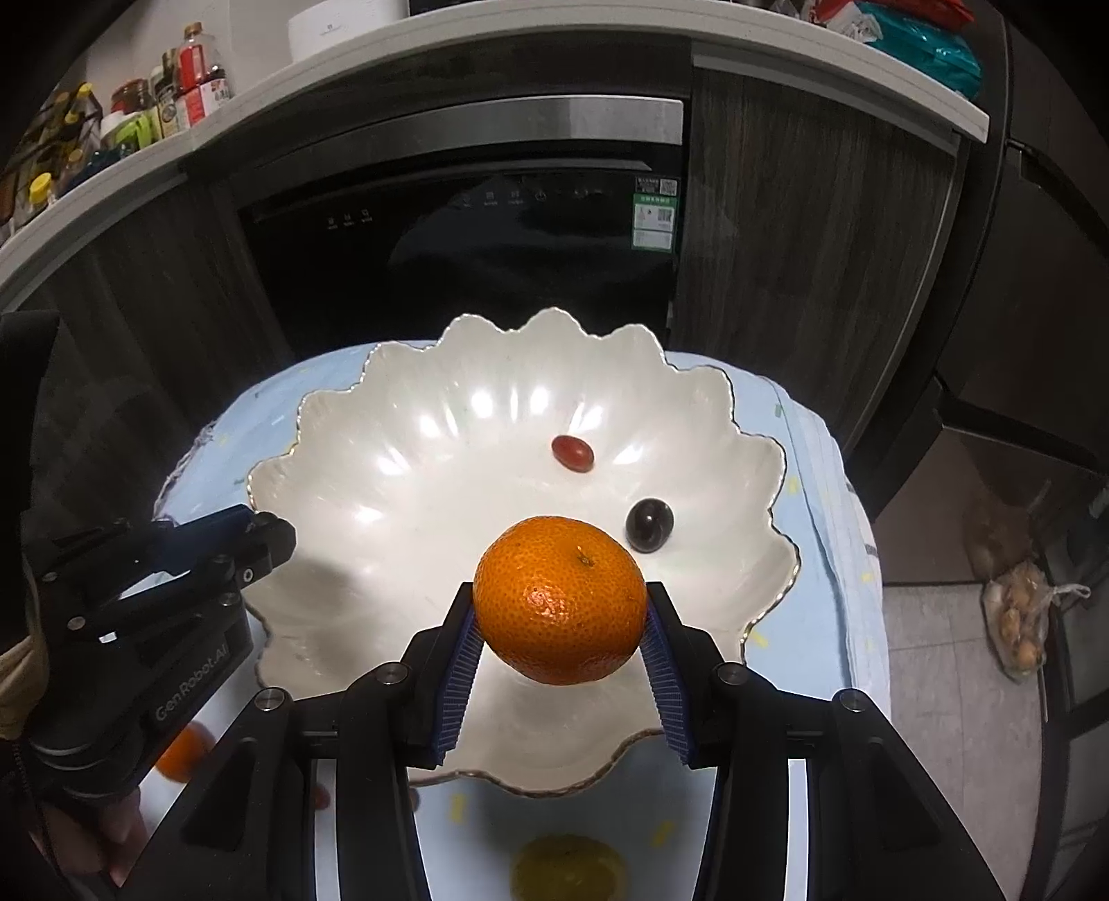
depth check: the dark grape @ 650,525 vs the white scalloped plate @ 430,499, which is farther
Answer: The white scalloped plate.
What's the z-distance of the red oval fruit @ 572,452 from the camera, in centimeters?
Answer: 26.3 cm.
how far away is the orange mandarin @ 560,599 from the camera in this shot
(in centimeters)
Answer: 9.2 cm.
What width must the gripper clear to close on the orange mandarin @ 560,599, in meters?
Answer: 0.043 m.
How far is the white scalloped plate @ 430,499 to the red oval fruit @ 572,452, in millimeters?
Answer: 94 mm.
